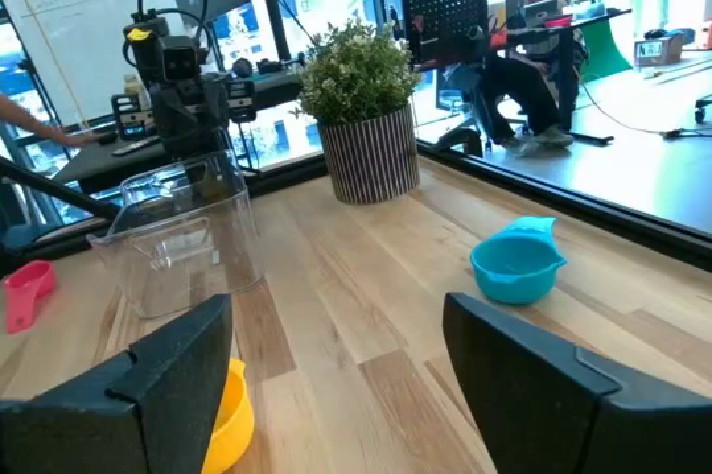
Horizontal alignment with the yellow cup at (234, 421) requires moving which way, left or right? Left.
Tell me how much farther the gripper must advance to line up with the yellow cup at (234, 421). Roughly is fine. Approximately 11 cm.
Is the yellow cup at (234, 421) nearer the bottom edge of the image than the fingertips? Yes.
